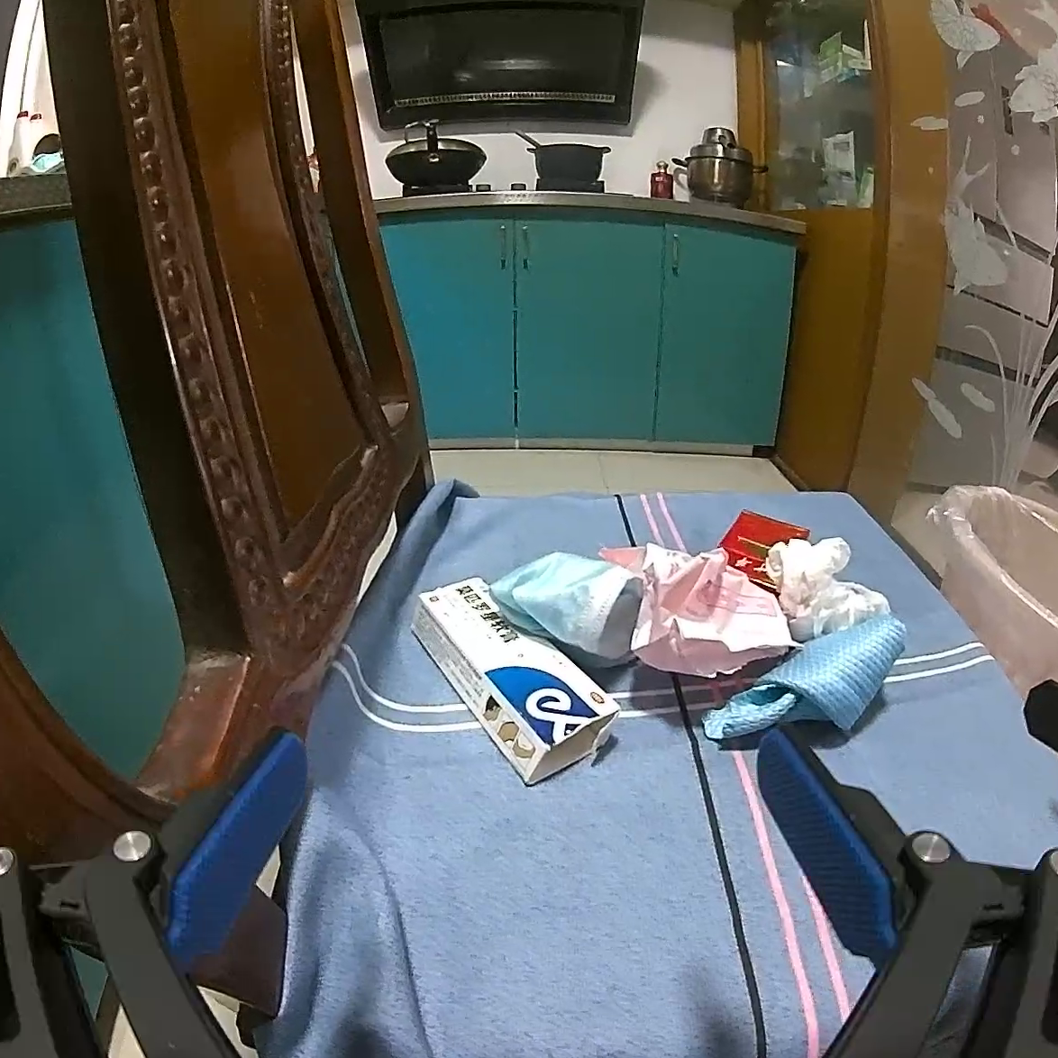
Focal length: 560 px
Q1. If the camera wanted to lean toward the red packet at pixel (754, 535), which way would it lean, right or left? Return JSON.
A1. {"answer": "right"}

Q2. To move the red packet at pixel (754, 535) to the centre of the picture, should it be slid right or left? Return JSON.
A2. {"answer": "left"}

